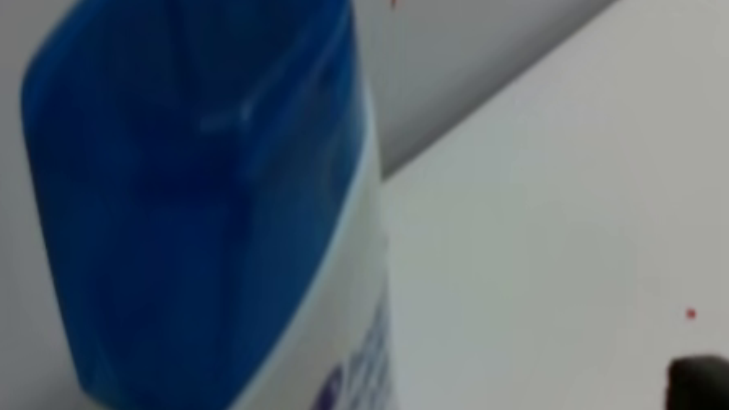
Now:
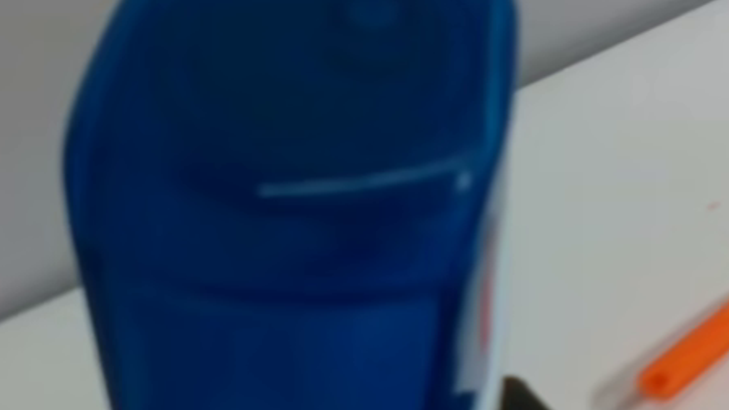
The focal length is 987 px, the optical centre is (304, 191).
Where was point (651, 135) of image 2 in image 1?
[595, 207]
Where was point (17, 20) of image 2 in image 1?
out of view
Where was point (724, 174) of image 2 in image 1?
[717, 247]
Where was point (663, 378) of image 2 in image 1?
out of view
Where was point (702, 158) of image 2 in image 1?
[677, 228]
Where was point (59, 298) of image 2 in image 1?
out of view
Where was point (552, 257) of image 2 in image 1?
out of view
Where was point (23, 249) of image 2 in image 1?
out of view
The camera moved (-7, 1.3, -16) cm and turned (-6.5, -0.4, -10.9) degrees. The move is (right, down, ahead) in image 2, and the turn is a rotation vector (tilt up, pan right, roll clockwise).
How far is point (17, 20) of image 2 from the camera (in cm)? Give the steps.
Same point in image 1: out of view, so can't triangulate
Estimated depth: about 34.3 cm
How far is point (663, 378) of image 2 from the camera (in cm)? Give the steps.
Same point in image 1: out of view, so can't triangulate
Estimated depth: about 37.4 cm
